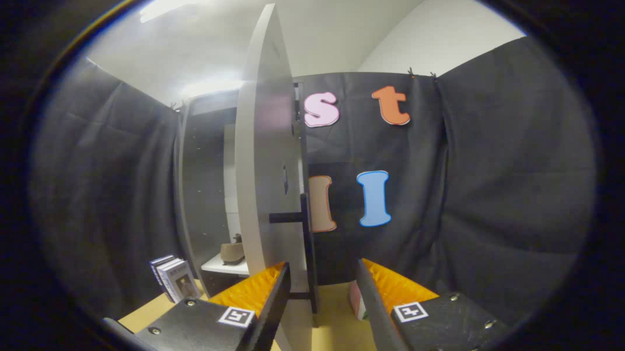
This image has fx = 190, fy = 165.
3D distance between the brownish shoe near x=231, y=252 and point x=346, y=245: 64.3 cm
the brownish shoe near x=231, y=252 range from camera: 50.2 cm
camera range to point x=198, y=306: 6.0 cm
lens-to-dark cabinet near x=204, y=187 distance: 60.3 cm
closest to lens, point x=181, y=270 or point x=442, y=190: point x=181, y=270
